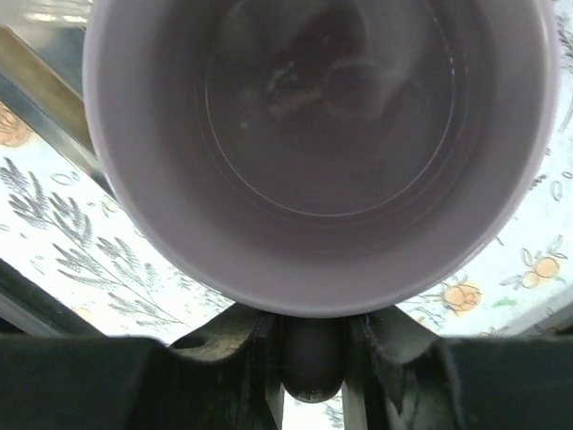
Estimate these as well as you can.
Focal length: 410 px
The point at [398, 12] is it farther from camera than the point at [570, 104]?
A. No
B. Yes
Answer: A
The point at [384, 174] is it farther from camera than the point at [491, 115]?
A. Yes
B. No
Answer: A
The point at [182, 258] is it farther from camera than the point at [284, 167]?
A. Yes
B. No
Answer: B
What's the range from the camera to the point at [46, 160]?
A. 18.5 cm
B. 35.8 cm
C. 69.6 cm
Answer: A
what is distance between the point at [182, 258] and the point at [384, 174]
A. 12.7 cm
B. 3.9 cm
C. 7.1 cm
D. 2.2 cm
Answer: C
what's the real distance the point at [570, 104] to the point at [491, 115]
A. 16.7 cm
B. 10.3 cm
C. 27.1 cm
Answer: B
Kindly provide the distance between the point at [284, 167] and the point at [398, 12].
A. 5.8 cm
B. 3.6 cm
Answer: A
